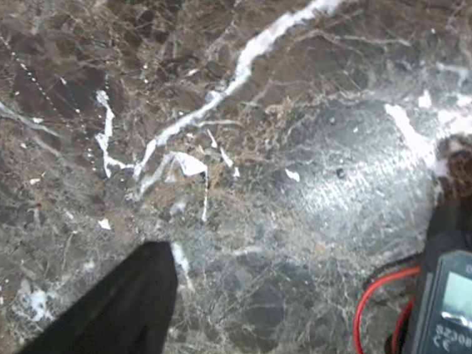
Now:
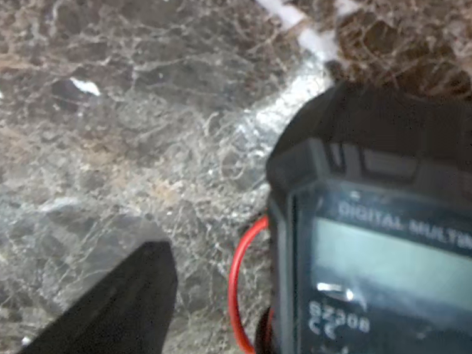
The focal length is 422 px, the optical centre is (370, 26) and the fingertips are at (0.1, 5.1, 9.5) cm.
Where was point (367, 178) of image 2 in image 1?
out of view
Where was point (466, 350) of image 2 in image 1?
out of view
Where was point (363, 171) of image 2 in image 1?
out of view
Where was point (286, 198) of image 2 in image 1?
[437, 260]
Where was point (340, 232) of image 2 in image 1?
[463, 283]
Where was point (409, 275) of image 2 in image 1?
out of view
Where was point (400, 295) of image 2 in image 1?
out of view
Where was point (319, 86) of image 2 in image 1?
[434, 191]
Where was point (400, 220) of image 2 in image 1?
out of view
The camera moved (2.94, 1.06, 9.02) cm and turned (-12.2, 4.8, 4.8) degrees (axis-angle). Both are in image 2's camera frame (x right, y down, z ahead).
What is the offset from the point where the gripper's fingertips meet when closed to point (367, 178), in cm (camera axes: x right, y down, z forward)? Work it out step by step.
Match in image 1: out of view, so can't triangulate
Depth by eye ≈ 7.6 cm
Right of the camera ≈ 0.0 cm
Down from the camera ≈ 2.6 cm
Offset = (right, down, depth) - fingertips = (0.0, 2.6, 7.6) - (0.1, 5.1, 9.5) = (-0.1, -2.5, -1.9) cm
Would the fingertips close on that exact spot? no
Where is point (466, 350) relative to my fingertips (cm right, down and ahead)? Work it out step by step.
Match in image 1: out of view, so can't triangulate
Depth by eye ≈ 8.3 cm
Right of the camera ≈ 1.9 cm
Down from the camera ≈ 5.9 cm
Offset = (right, down, depth) - fingertips = (1.9, 5.9, 8.3) - (0.1, 5.1, 9.5) = (1.8, 0.8, -1.2) cm
Would the fingertips close on that exact spot? yes
